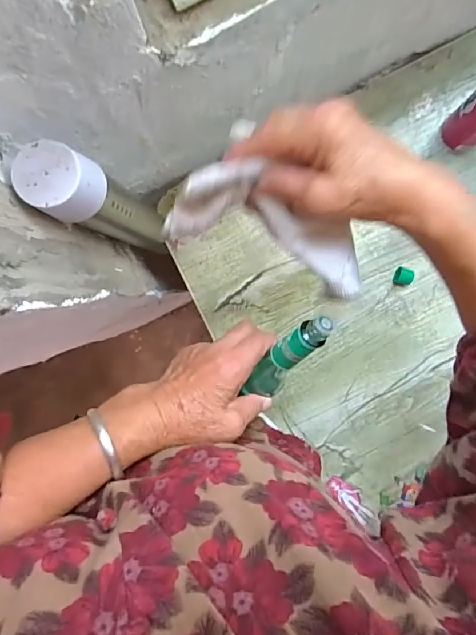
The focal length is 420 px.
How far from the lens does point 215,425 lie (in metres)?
0.35

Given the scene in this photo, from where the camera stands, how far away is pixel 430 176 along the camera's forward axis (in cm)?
25.4

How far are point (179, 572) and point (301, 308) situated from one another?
38.4cm

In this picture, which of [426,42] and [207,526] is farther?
[426,42]

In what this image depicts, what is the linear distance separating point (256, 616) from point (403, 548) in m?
0.11

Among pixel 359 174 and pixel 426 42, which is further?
pixel 426 42

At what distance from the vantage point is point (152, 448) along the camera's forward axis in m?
0.34

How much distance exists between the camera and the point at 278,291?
55.8 cm

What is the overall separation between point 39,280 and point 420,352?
1.519 feet

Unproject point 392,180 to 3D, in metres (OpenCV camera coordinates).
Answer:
(0.094, -0.084, 0.252)

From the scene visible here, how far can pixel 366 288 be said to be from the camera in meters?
0.55

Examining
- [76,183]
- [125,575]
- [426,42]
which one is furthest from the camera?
[426,42]

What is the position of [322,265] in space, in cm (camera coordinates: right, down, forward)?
(6.3, -4.1, 31.7)

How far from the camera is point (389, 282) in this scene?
1.797 feet

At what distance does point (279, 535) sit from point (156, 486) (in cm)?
9.5

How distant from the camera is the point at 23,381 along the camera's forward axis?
1294mm

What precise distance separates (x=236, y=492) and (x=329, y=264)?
17.1 cm

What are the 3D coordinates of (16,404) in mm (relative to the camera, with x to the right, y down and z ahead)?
(-658, 253, 1286)

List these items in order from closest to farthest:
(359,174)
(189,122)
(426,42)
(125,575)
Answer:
(125,575) < (359,174) < (189,122) < (426,42)

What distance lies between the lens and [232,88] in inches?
15.23

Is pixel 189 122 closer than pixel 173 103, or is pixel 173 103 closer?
pixel 173 103

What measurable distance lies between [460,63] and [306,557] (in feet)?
1.91

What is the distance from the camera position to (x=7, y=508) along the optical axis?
27.9cm
